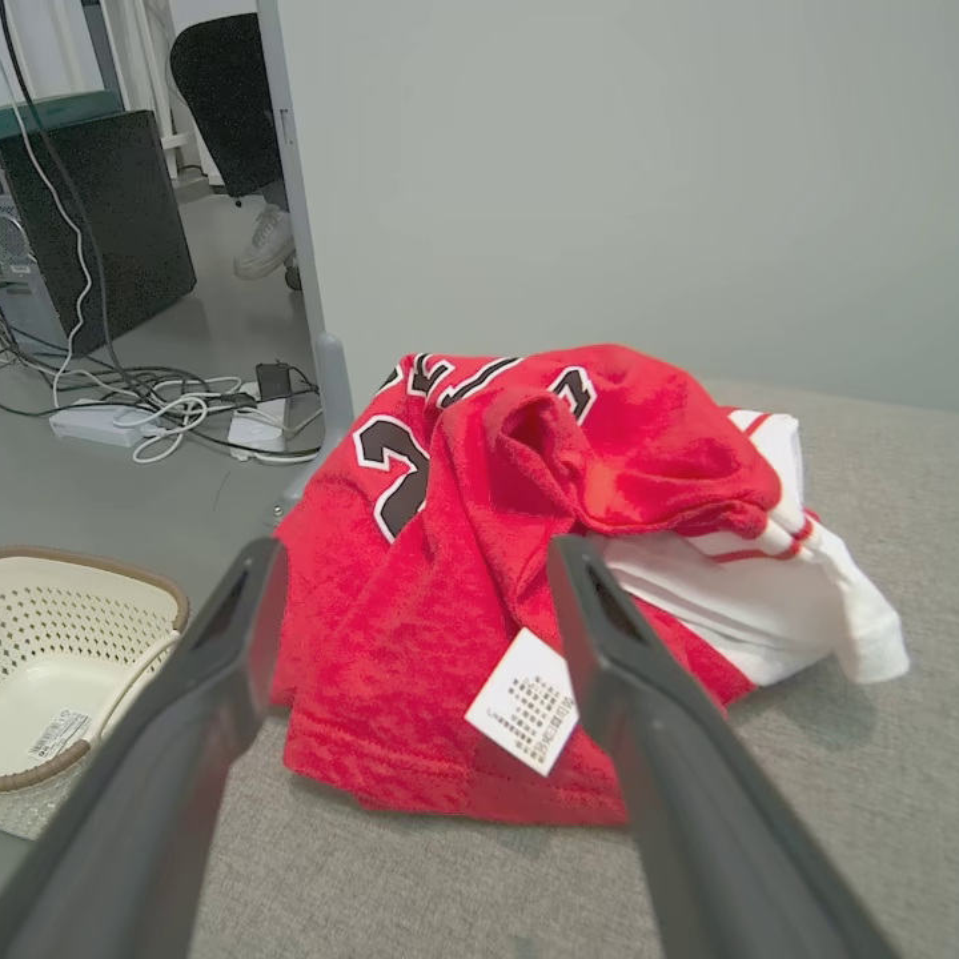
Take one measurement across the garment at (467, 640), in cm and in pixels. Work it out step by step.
Actual span ≈ 18.4 cm
Endpoints: (383, 807), (618, 346)
Span in the image = √((618 − 383)² + (807 − 346)²) = 517 px
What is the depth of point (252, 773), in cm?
21.9
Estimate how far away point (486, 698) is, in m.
0.172
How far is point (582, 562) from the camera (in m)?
0.097
